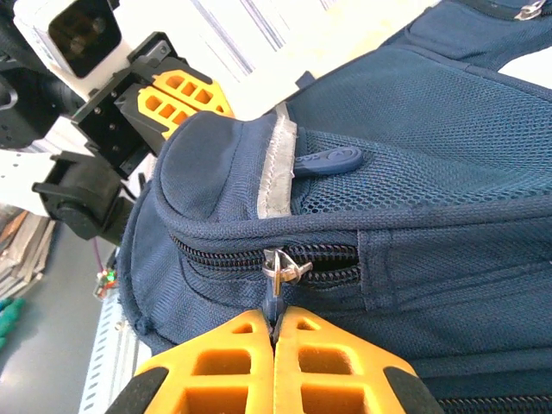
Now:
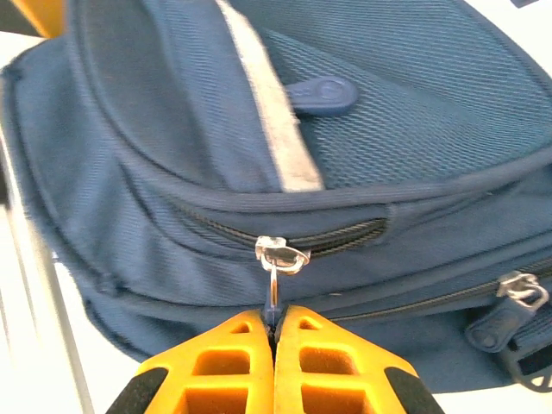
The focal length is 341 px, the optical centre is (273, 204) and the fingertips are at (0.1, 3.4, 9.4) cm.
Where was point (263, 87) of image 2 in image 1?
[277, 155]
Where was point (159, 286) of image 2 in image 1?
[178, 331]
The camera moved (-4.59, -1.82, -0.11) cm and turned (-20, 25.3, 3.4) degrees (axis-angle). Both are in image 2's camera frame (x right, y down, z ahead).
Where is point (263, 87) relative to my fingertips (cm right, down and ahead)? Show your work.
Same point in image 1: (277, 155)
Lens distortion: small
Corrected for the turn = (277, 155) rotated by (20, -25.3, -3.4) degrees = (96, 11)
Shift in x = 96 - 263 = -167 px
Pixels from centre = 96 - 273 = -177 px
Depth = (focal length * move right - pixels from centre * move ahead) / shift = (341 * (-4.59) - (-177) * (-0.11)) / (-167) = (-1565.19 - 19.47) / (-167) = -1584.66 / (-167) = 9.5 cm
Right of the camera = (x - centre x) * depth / focal length = (263 - 273) * 9.5 / 341 = -0.3 cm
Down from the camera = (y - centre y) * depth / focal length = (87 - 204) * 9.5 / 341 = -3.3 cm
From the fingertips = (right, down, depth) - fingertips = (-0.3, -3.3, 9.5) - (0.1, 3.4, 9.4) = (-0.4, -6.7, 0.1) cm
Between the fingers? no
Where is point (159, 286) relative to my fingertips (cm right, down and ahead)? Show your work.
Same point in image 1: (178, 331)
Lens distortion: small
Corrected for the turn = (178, 331) rotated by (20, -25.3, -3.4) degrees = (1, 231)
Shift in x = 1 - 159 = -158 px
Pixels from centre = 1 - 273 = -272 px
Depth = (focal length * move right - pixels from centre * move ahead) / shift = (341 * (-4.59) - (-272) * (-0.11)) / (-158) = (-1565.19 - 29.92) / (-158) = -1595.11 / (-158) = 10.1 cm
Right of the camera = (x - centre x) * depth / focal length = (159 - 273) * 10.1 / 341 = -3.4 cm
Down from the camera = (y - centre y) * depth / focal length = (286 - 204) * 10.1 / 341 = 2.4 cm
From the fingertips = (right, down, depth) - fingertips = (-3.4, 2.4, 10.1) - (0.1, 3.4, 9.4) = (-3.5, -1.0, 0.7) cm
Between the fingers? maybe
